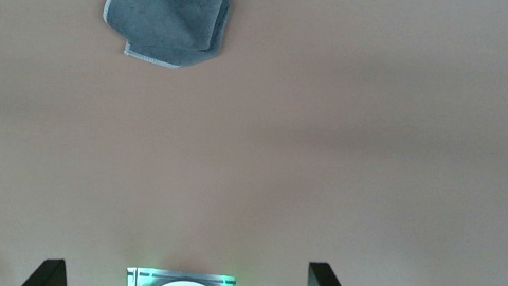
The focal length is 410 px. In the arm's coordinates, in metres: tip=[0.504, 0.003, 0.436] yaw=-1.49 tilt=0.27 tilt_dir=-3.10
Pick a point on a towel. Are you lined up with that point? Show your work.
Towel: at (169, 15)
Going straight down, the gripper lands at: (210, 46)
Gap right in the picture ≈ -0.054 m
Gap up in the picture ≈ 0.044 m
Picture right, in the arm's axes = (cos(yaw), sin(yaw)) = (cos(-1.49), sin(-1.49)) = (0.081, -0.997)
Picture up, in the arm's axes = (-sin(yaw), cos(yaw)) = (0.997, 0.081)
Move = gap right · picture right + gap up · picture up = -0.054 · (0.081, -0.997) + 0.044 · (0.997, 0.081) = (0.039, 0.057) m
Goal = tip + move = (0.504, 0.003) + (0.039, 0.057) = (0.543, 0.060) m
Distance to move = √(0.039² + 0.057²) = 0.069 m
Lined up (within 0.02 m)? 0.069 ≥ 0.02, so no
